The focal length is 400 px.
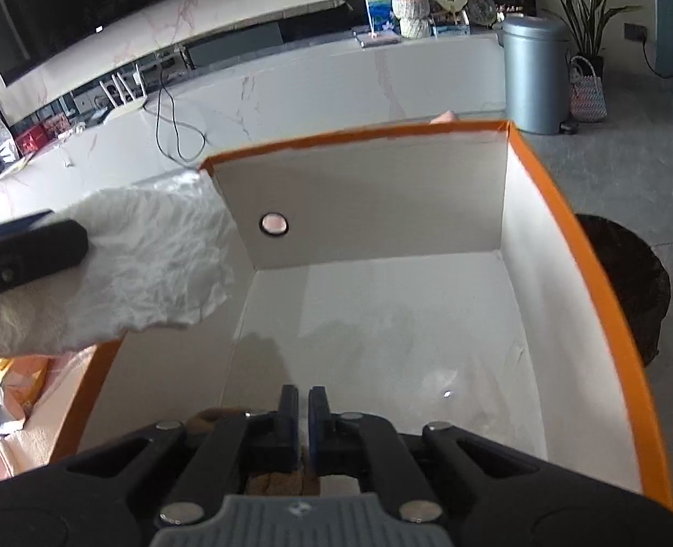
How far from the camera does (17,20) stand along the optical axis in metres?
1.076

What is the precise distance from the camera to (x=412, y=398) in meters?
0.237

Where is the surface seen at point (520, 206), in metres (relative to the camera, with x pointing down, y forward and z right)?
(-0.045, 0.242, 0.119)

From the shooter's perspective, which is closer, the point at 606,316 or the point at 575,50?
the point at 606,316

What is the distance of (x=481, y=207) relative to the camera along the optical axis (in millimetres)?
283

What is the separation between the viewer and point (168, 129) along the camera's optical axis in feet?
4.671

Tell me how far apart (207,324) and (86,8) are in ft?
5.553

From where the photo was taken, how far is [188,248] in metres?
0.143

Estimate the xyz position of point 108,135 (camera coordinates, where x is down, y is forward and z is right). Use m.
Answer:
(-0.581, 1.402, -0.915)

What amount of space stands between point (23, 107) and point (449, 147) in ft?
7.164

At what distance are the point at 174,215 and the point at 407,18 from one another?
150.7cm

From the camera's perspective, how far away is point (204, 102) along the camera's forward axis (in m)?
1.369

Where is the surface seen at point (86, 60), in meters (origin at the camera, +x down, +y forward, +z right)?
(-0.985, 1.386, -1.091)

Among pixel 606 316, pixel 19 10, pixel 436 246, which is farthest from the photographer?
pixel 19 10

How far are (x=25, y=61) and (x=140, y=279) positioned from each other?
77.02 inches

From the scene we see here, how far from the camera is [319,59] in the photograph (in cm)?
129.5

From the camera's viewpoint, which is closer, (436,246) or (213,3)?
(436,246)

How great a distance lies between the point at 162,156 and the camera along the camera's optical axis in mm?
1502

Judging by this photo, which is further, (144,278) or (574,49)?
(574,49)

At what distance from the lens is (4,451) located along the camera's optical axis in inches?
8.21

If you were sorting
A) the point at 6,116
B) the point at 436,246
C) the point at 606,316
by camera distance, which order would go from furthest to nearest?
the point at 6,116, the point at 436,246, the point at 606,316

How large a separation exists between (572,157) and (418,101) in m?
0.600

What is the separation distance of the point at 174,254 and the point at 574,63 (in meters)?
1.623
